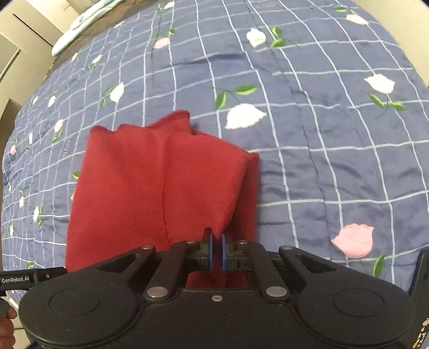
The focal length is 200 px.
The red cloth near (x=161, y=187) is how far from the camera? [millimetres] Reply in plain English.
The red cloth near (x=161, y=187) appears at a camera distance of 228 mm.
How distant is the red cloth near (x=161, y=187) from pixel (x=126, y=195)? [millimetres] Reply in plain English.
The straight-line distance between pixel (x=126, y=195) and the red cloth near (x=161, y=187) is 47 mm.
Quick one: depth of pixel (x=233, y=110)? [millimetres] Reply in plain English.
The range from the camera to pixel (x=233, y=110) is 264 mm.
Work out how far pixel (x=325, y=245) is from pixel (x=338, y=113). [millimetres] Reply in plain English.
The vector from pixel (x=325, y=245) to pixel (x=338, y=113) has a length of 166 mm.
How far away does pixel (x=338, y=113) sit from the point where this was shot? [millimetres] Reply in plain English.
The distance between the camera and pixel (x=338, y=113) comes out to 220 mm.
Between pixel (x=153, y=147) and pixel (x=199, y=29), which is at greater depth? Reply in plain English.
Ranking pixel (x=153, y=147) and pixel (x=199, y=29) by depth, the farther comes out as pixel (x=199, y=29).
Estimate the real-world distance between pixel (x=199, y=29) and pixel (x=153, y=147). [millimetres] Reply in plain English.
The real-world distance between pixel (x=199, y=29) and pixel (x=153, y=147) is approximately 284 mm.
